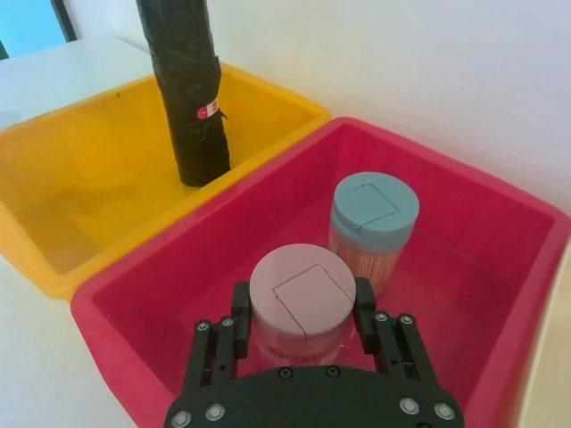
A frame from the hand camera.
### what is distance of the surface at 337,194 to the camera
20.5cm.

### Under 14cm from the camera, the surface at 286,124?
No.

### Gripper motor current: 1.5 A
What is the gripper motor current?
1.5 A

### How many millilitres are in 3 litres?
3000 millilitres

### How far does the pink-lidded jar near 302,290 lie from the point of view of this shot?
16.0cm.

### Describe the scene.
Two open plastic bins, one yellow and one pinkish red, sit side by side on a pale surface near a white wall. A black wrapped cylinder stands in the yellow bin, while two clear containers with pink and blue lids are at the red one. A black gripper reaches in from the bottom, with its fingers around the pink-lidded container.

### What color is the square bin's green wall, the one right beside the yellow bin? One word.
Red

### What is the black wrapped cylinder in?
The black wrapped cylinder is in the yellow bin.

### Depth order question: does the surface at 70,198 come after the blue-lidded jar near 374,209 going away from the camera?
Yes.

